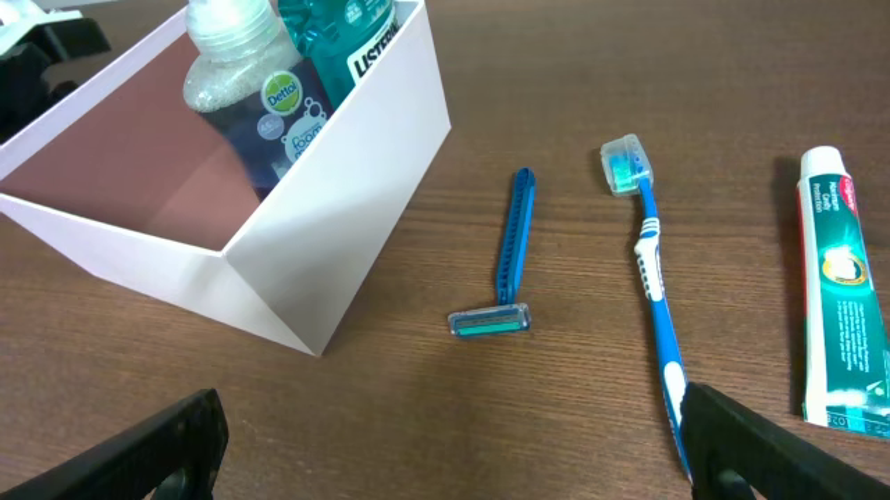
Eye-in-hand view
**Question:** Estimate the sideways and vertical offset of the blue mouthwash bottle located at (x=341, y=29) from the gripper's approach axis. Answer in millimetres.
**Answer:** It's 51 millimetres to the left and 77 millimetres up in the gripper's frame.

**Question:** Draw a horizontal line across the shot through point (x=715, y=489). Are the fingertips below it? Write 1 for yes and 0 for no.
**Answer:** 0.

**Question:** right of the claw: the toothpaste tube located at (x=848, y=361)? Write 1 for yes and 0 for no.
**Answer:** 1

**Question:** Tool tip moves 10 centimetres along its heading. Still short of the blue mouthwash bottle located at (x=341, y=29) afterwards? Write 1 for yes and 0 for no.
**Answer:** 1

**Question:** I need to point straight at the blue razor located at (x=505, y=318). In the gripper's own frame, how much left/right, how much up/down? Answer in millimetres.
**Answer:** To center the blue razor located at (x=505, y=318) on the tool axis, the gripper moves 30 millimetres to the right and 49 millimetres down.

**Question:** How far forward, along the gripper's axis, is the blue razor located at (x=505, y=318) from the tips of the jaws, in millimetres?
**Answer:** Roughly 111 millimetres.

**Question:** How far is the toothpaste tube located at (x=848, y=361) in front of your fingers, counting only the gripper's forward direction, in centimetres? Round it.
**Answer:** 7 centimetres more.

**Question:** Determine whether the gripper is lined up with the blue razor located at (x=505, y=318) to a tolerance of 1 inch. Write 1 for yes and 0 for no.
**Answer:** 0

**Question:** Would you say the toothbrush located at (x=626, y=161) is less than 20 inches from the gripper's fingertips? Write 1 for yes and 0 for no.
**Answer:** 1

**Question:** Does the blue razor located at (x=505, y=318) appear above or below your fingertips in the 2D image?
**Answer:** The blue razor located at (x=505, y=318) appears above the fingertips in the 2D image.

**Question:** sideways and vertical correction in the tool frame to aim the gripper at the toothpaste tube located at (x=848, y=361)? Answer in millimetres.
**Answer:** The alignment correction needed for the toothpaste tube located at (x=848, y=361) in the gripper frame is 157 millimetres to the right and 40 millimetres down.

